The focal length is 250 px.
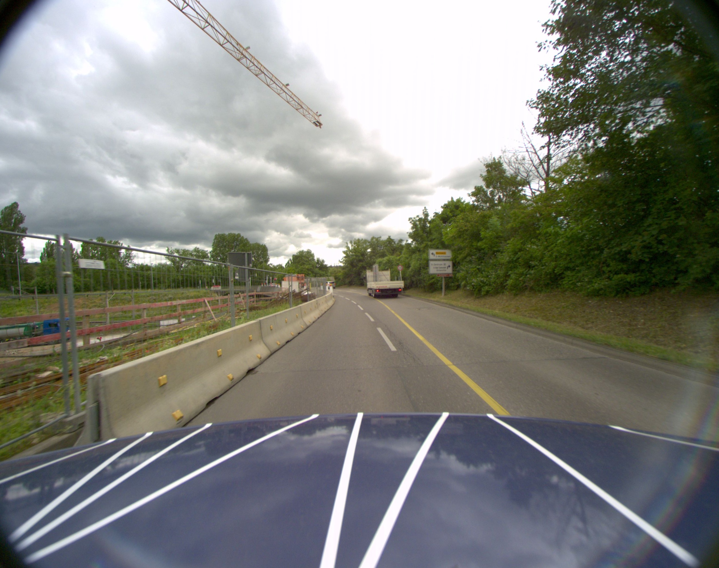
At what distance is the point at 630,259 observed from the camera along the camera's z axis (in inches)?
255

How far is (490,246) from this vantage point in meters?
14.6

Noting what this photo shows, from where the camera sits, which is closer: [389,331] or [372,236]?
[389,331]

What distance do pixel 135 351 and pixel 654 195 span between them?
45.3 feet

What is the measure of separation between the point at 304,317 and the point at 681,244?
10405 mm

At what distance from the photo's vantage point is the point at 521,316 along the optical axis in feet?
31.8

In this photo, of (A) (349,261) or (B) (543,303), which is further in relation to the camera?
(A) (349,261)

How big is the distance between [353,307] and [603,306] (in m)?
12.3

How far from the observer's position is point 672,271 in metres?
6.01

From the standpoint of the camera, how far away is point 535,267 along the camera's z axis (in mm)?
10310

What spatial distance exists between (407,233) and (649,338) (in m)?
25.6

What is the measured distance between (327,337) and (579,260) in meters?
8.81

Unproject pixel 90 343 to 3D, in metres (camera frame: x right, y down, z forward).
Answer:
(-32.96, 6.86, 30.75)

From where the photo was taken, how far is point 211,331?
28.1 ft

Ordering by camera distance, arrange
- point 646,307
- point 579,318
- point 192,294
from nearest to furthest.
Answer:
1. point 646,307
2. point 579,318
3. point 192,294

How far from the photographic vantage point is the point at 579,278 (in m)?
8.22

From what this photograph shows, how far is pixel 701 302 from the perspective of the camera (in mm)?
5556

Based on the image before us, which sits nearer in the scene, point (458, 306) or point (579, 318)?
point (579, 318)

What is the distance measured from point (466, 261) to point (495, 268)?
3657 millimetres

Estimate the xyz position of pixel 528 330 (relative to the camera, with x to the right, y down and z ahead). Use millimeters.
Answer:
(4750, 1228, 7166)

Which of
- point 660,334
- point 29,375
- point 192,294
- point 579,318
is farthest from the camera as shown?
point 192,294

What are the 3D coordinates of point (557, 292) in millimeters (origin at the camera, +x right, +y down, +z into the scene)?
(7545, 226, 9694)

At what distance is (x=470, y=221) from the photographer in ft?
50.7
